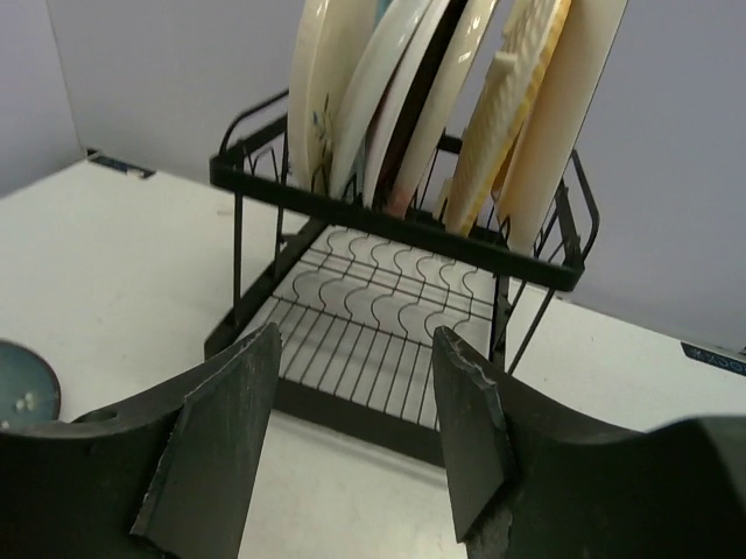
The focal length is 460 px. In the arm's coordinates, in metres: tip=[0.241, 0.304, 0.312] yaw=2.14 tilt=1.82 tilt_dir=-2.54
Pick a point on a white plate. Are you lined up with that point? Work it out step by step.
White plate: at (400, 22)
Spot straight below the gripper: below the image
Error right in the image ≈ 0.009 m
Error up in the image ≈ 0.182 m
Image right, in the arm's axes = (cos(yaw), sin(yaw)) = (cos(2.14), sin(2.14)) = (-0.539, 0.842)
Image up, in the arm's axes = (-sin(yaw), cos(yaw)) = (-0.842, -0.539)
Move = error right · image right + error up · image up = 0.009 · (-0.539, 0.842) + 0.182 · (-0.842, -0.539) = (-0.158, -0.091) m
New position = tip + move = (0.241, 0.304) + (-0.158, -0.091) = (0.083, 0.213) m
Distance to move = √((-0.158)² + (-0.091)²) = 0.182 m
Lined up (within 0.02 m)? 0.182 ≥ 0.02, so no
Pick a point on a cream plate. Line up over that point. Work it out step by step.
Cream plate: at (413, 162)
Spot straight below the gripper: below the image
Error right in the image ≈ 0.030 m
Error up in the image ≈ 0.158 m
Image right, in the arm's axes = (cos(yaw), sin(yaw)) = (cos(2.14), sin(2.14)) = (-0.539, 0.842)
Image up, in the arm's axes = (-sin(yaw), cos(yaw)) = (-0.842, -0.539)
Move = error right · image right + error up · image up = 0.030 · (-0.539, 0.842) + 0.158 · (-0.842, -0.539) = (-0.149, -0.060) m
New position = tip + move = (0.241, 0.304) + (-0.149, -0.060) = (0.092, 0.244) m
Distance to move = √((-0.149)² + (-0.060)²) = 0.161 m
Already lined up (within 0.02 m)? 0.161 ≥ 0.02, so no
